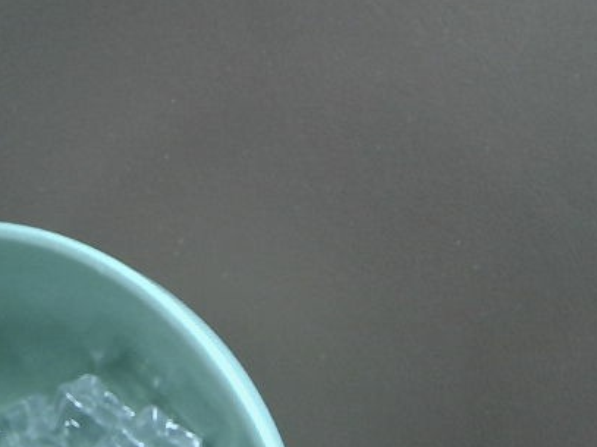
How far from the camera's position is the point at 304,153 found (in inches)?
7.14

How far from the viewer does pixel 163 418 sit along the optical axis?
18.0 cm

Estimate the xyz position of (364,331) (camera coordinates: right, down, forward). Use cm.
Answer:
(1.7, 2.8, 17.6)

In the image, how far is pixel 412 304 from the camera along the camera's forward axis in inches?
6.87

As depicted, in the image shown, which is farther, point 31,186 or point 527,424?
point 31,186

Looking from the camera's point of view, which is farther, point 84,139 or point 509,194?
point 84,139

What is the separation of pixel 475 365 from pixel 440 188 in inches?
1.74

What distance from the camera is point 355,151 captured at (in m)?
0.179

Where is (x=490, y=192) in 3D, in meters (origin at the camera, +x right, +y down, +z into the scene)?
(0.047, -0.008, 0.173)

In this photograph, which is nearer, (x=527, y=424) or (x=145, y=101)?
(x=527, y=424)

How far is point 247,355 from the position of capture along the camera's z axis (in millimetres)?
181

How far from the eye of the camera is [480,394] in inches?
6.72

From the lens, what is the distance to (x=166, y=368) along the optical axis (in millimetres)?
180

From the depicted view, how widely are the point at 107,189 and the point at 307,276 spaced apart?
2.46 inches

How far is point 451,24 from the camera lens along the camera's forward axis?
17.6 centimetres

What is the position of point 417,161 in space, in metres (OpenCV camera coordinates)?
(0.030, -0.016, 0.176)

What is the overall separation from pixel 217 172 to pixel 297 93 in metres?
0.030

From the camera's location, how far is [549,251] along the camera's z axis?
0.170 m

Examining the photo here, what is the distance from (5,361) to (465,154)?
133 mm

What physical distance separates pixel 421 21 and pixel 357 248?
0.061 metres

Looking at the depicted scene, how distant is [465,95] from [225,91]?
0.208ft
